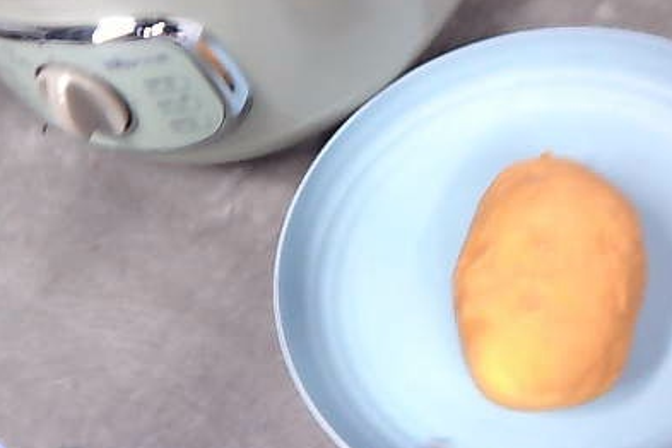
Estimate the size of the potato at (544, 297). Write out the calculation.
Actual size ~ 8.7 cm
Edges: (521, 408), (574, 162)
Apparent size = sqrt((574 - 521)**2 + (408 - 162)**2) = 252 px
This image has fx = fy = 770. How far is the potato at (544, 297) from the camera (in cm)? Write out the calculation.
Distance = focal length * actual size / apparent size = 770 * 8.7 / 252 = 26.6 cm
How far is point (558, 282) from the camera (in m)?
0.246
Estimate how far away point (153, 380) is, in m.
0.355
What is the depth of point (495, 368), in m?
0.253
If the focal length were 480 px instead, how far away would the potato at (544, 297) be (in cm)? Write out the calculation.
Distance = focal length * actual size / apparent size = 480 * 8.7 / 252 = 16.6 cm
